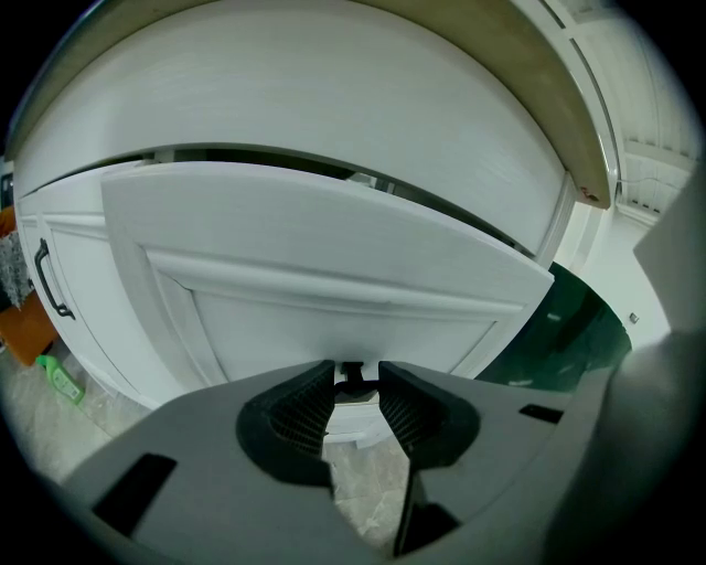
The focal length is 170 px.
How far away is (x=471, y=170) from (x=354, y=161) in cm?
6.8

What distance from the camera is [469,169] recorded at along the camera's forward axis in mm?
74

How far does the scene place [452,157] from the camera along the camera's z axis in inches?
2.76

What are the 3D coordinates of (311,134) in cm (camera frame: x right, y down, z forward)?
(-2.0, -6.8, 6.1)

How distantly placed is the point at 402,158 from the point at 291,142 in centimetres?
5.5

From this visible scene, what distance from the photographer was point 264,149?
0.224ft

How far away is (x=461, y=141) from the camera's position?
6.5cm

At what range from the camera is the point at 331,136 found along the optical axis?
0.063m

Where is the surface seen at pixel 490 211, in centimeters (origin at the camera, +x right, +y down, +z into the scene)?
(9.3, -4.8, 9.1)

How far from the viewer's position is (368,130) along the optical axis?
2.42 inches

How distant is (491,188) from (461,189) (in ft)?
0.080

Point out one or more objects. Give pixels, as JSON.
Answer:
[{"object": "green bottle", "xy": [57, 377]}]

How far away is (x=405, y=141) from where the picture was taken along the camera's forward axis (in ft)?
0.215

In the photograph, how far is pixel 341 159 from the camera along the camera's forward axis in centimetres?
7.1
